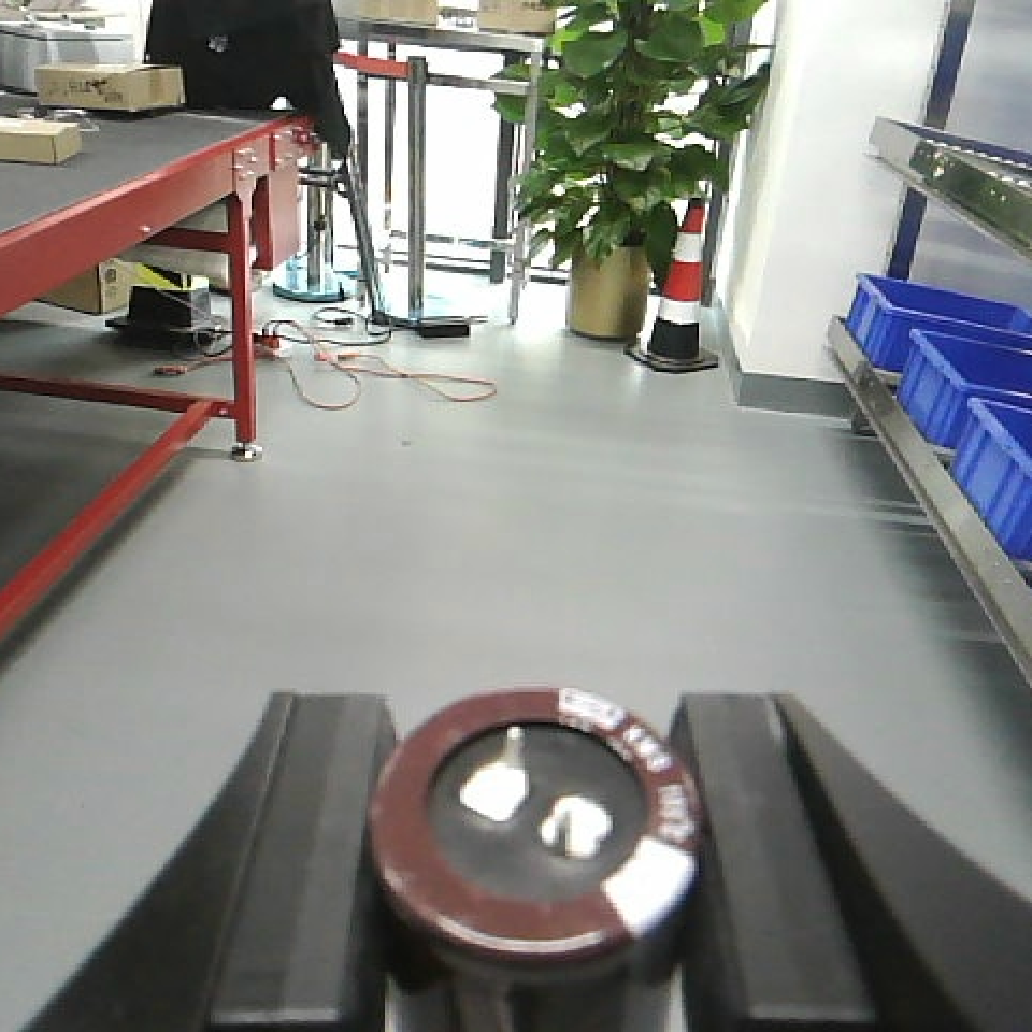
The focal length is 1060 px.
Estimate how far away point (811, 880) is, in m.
0.089
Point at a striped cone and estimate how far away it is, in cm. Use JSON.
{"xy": [671, 353], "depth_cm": 327.2}
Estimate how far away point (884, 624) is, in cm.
212.5
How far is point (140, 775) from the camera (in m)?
1.625
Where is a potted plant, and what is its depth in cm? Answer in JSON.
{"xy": [648, 87], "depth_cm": 304.4}
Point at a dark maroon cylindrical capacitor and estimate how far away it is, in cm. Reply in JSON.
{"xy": [534, 815], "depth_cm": 9.1}
